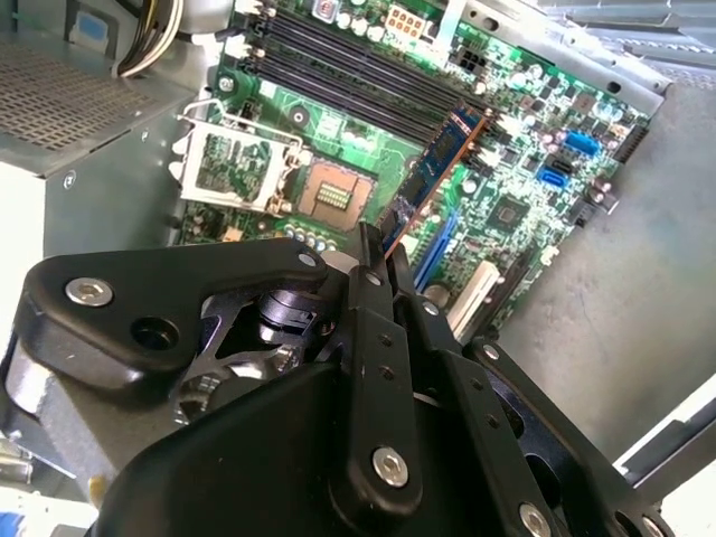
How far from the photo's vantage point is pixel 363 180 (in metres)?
0.275

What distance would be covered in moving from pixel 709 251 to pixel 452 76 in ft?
0.510

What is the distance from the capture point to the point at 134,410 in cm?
6.7

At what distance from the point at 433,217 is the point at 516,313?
0.111 metres

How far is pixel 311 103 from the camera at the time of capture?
0.835 feet

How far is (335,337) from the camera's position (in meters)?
0.105

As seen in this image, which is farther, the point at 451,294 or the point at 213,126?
the point at 451,294

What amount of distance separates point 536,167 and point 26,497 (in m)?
0.309

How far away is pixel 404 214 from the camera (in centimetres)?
15.4

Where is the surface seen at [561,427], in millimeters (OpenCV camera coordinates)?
(47, 37, 100)

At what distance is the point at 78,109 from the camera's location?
178 millimetres

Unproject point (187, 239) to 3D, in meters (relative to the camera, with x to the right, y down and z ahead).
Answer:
(-0.114, -0.019, 0.297)

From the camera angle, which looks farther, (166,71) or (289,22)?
(166,71)

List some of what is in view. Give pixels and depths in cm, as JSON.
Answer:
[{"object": "ram", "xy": [436, 169], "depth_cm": 15.2}]

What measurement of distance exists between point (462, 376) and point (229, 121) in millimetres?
206

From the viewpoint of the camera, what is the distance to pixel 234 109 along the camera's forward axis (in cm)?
25.1

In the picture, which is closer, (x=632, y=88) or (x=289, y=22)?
(x=289, y=22)

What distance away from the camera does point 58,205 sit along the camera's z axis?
14.2 cm
